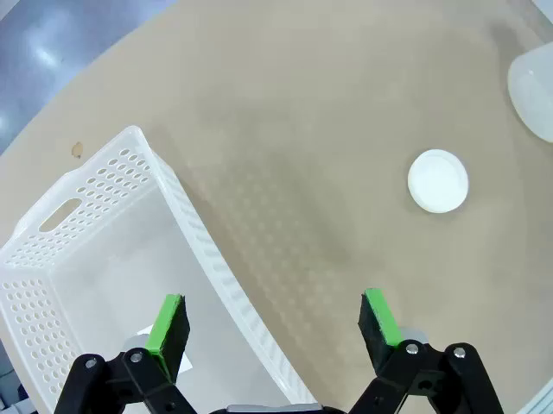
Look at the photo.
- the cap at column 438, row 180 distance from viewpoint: 24 cm.
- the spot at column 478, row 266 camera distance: 23 cm.
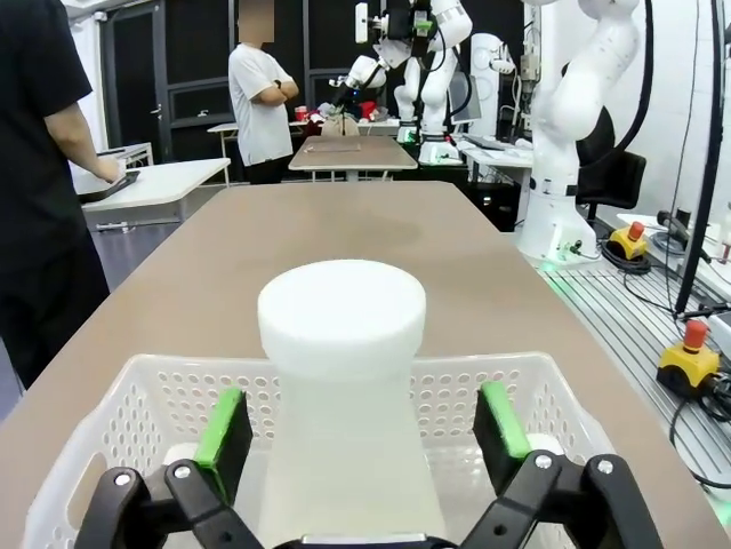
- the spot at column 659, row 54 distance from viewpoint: 207 cm.
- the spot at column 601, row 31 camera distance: 67 cm.
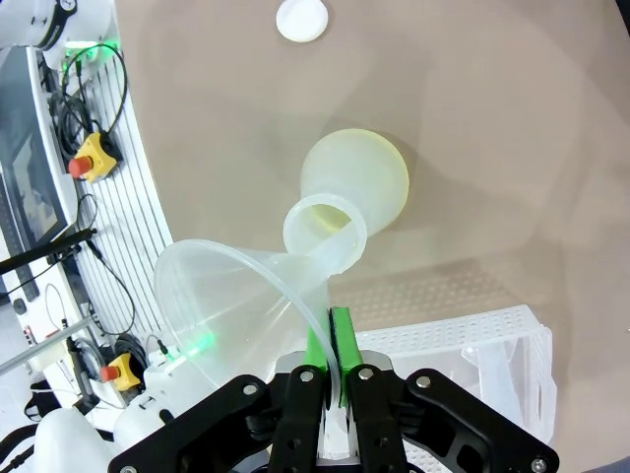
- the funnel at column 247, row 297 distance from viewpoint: 17 cm.
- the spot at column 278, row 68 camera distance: 35 cm.
